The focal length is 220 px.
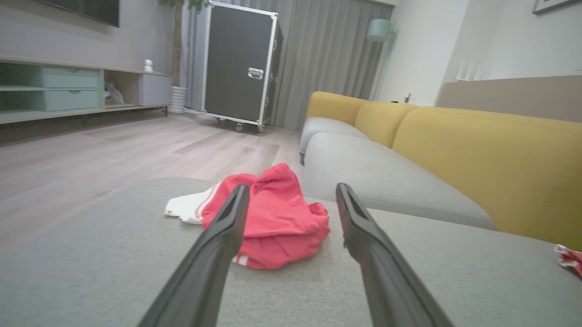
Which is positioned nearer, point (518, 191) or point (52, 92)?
point (518, 191)

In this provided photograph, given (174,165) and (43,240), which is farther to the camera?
(174,165)

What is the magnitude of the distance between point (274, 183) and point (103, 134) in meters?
2.018

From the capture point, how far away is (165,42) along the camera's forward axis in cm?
285.0

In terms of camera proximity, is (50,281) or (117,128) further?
(117,128)

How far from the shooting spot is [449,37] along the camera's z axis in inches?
66.73

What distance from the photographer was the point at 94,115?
2.149 metres

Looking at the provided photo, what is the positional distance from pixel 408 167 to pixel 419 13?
228.5 cm

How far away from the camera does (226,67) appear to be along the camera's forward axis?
2.411 meters

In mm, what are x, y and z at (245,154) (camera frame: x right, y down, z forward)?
(-394, -166, 1901)

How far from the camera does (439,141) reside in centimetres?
113.7

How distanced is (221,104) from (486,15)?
97.45 inches

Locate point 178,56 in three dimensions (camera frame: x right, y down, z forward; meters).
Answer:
(-1.444, -1.511, 2.791)

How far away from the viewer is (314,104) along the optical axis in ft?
9.159

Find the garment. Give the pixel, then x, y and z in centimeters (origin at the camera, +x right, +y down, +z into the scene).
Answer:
(277,218), at (-1.7, 5.5, 27.3)

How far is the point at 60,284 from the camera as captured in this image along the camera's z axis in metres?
0.200

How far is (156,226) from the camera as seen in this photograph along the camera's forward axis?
0.990 feet

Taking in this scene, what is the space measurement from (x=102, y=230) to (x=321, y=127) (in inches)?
70.97
